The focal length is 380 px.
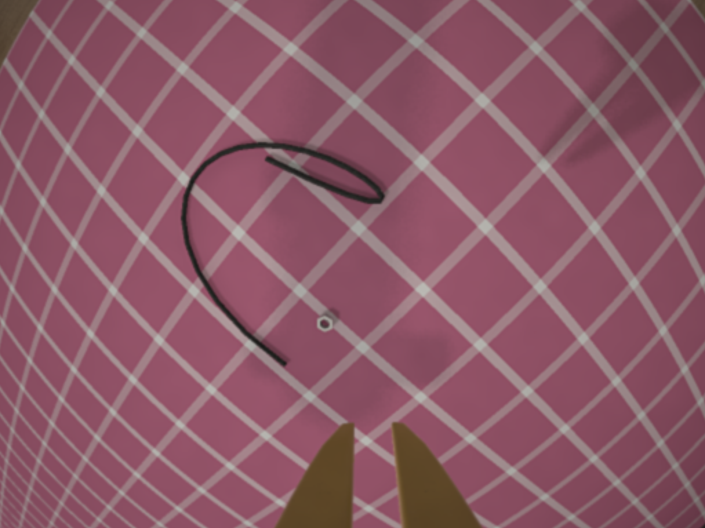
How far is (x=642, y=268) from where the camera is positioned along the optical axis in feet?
0.708

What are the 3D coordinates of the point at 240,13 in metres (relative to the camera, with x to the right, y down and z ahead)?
(-0.076, -0.169, 0.210)

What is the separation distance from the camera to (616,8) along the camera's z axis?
0.180 metres

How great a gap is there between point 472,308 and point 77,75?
0.354 meters

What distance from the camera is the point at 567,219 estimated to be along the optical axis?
0.710 feet

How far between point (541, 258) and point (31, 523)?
0.855 meters

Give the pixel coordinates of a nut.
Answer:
(324, 327)

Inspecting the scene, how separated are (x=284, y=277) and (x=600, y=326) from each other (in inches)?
8.78

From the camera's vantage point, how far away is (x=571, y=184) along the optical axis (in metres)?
0.211

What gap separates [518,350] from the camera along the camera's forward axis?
237 millimetres

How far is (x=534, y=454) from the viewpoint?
9.94 inches

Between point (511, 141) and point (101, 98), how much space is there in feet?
0.972

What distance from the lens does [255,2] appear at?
20.7 cm

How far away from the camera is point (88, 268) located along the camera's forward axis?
0.259m

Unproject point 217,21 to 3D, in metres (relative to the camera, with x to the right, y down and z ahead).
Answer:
(-0.093, -0.166, 0.212)
